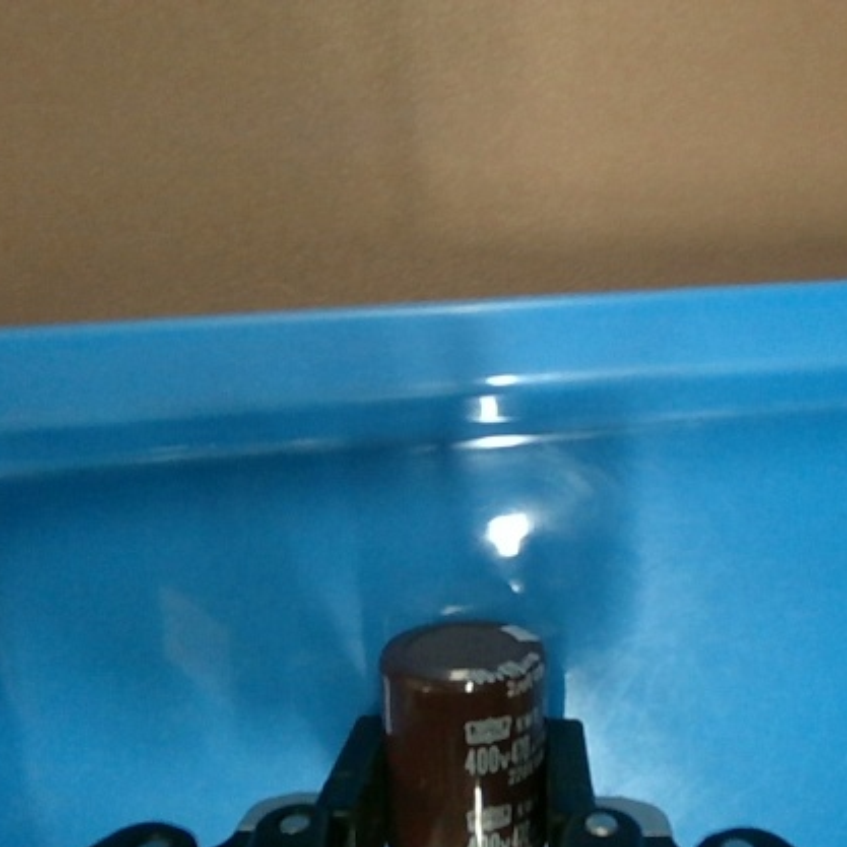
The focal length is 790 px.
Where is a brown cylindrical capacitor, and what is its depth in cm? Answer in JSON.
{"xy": [464, 742], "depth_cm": 12.9}
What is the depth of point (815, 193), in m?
0.152
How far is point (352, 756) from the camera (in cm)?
14.4
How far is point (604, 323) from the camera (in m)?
0.120
